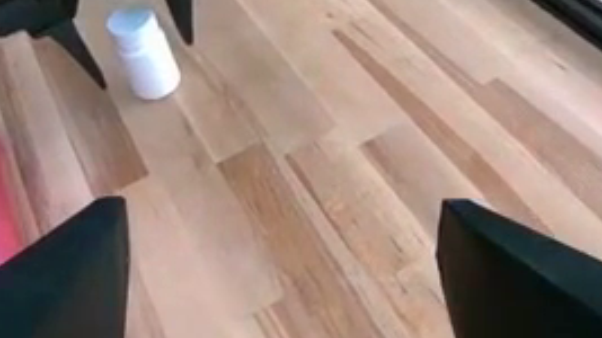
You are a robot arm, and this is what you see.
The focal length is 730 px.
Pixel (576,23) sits 0.544m from the camera.
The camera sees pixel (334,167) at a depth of 0.501m.
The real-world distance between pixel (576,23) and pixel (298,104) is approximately 0.209m.
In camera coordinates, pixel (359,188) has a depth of 0.488m.
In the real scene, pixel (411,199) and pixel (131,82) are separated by 0.234m, point to point.
